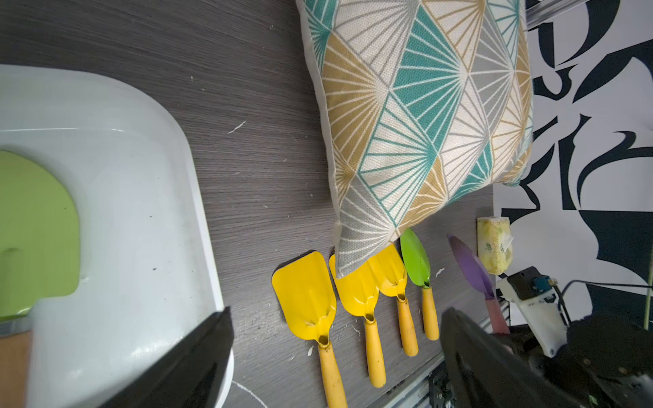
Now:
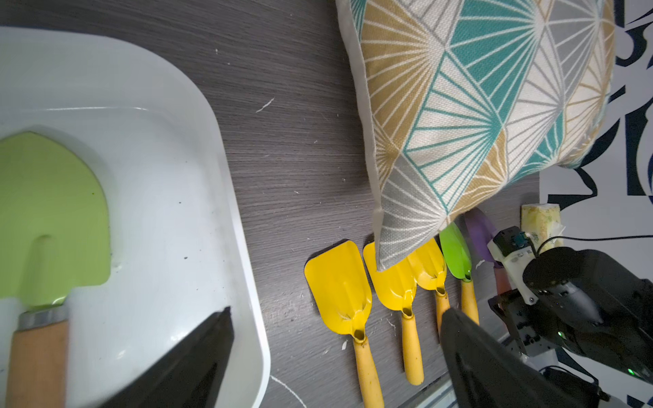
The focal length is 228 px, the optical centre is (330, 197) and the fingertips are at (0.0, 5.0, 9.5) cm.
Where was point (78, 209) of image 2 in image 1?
[49, 223]
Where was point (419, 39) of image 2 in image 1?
[368, 81]
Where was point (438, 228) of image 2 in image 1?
[389, 239]
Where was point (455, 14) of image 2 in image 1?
[397, 63]
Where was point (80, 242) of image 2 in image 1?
[49, 254]
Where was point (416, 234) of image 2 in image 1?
[369, 244]
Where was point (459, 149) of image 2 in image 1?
[402, 172]
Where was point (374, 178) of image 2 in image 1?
[335, 195]
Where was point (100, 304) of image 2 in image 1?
[65, 316]
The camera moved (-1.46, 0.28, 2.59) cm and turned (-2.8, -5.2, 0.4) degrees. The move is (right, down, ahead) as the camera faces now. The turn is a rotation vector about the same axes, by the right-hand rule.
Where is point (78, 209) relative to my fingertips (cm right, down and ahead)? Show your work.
Match in image 1: (49, 223)
Lens distortion: small
Without the rotation = (49, 223) rotated by (2.8, 5.2, -0.4) degrees = (97, 211)
Parallax in x = 97 - 78 = 19 px
Pixels from centre = 97 - 330 = -233 px
Depth = (focal length * move right - pixels from centre * move ahead) / parallax = (228 * (-1.46) - (-233) * 2.59) / 19 = (-332.88 - (-603.47)) / 19 = 270.59 / 19 = 14.2 cm
Right of the camera = (x - centre x) * depth / focal length = (78 - 330) * 14.2 / 228 = -15.7 cm
Down from the camera = (y - centre y) * depth / focal length = (209 - 197) * 14.2 / 228 = 0.7 cm
Offset = (right, down, depth) - fingertips = (-15.7, 0.7, 14.2) - (0.0, 5.0, 9.5) = (-15.7, -4.3, 4.7) cm
Between the fingers? no
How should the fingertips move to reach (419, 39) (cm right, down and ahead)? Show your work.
Match in image 1: (368, 81)
Lens distortion: small
Without the rotation = (368, 81) rotated by (2.8, 5.2, -0.4) degrees = (390, 64)
Parallax in x = 390 - 419 = -29 px
Pixels from centre = 390 - 330 = 60 px
Depth = (focal length * move right - pixels from centre * move ahead) / parallax = (228 * (-1.46) - 60 * 2.59) / (-29) = (-332.88 - 155.4) / (-29) = -488.28 / (-29) = 16.8 cm
Right of the camera: about 6.5 cm
Down from the camera: about -10.9 cm
Offset = (right, down, depth) - fingertips = (6.5, -10.9, 16.8) - (0.0, 5.0, 9.5) = (6.5, -15.9, 7.3) cm
Between the fingers? no
